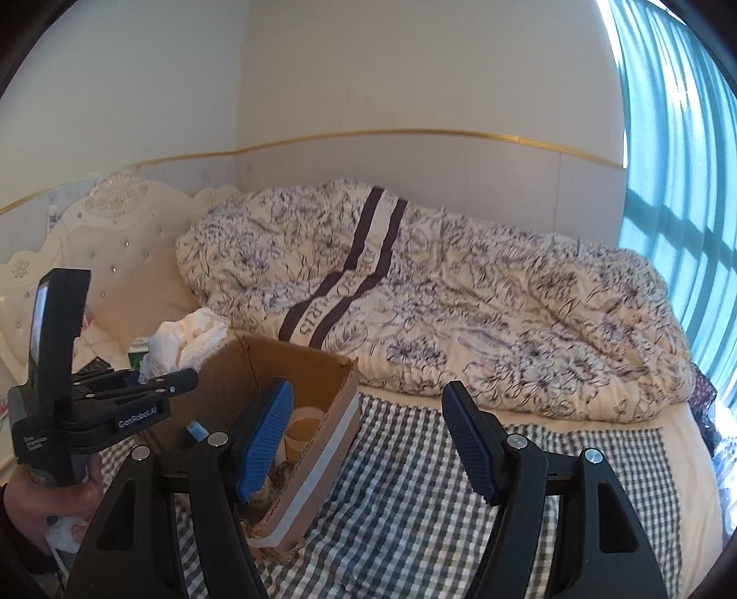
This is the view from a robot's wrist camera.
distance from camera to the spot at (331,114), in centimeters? 111.1 cm.
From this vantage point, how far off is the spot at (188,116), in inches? 40.4 in.
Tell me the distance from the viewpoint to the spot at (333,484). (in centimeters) 34.9 cm.
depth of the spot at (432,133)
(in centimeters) 98.1 cm.
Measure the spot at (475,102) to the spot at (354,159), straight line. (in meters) 0.596 m.
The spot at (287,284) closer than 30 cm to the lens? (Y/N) N.
